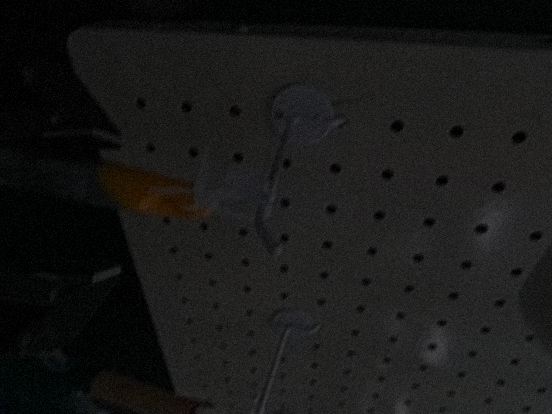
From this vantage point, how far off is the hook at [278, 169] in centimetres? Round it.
15cm.
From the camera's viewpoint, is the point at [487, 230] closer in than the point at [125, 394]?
Yes.
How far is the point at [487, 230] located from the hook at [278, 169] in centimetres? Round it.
14cm.
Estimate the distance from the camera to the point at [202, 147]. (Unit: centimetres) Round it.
23cm.
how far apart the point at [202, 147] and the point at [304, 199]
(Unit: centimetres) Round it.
7cm.
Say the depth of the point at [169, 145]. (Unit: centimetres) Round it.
23cm.
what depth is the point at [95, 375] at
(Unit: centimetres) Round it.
27cm.
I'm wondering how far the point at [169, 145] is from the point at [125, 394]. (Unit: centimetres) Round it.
17cm.
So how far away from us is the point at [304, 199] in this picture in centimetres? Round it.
23cm.
